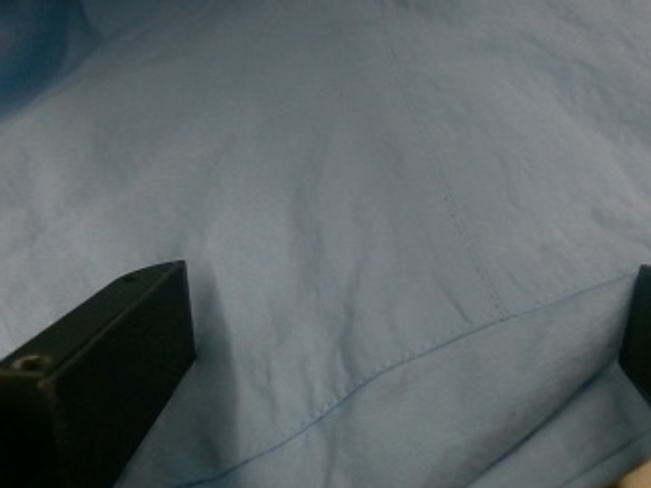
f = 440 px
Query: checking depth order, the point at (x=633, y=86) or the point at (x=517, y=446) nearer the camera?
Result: The point at (x=517, y=446)
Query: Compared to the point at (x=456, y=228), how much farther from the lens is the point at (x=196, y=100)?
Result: 0.039 meters
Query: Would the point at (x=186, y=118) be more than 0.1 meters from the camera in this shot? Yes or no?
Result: Yes
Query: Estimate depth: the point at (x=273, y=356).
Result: 0.100 meters
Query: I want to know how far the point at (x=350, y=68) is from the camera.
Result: 0.138 meters
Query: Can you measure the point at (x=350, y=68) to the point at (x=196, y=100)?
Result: 0.051 meters
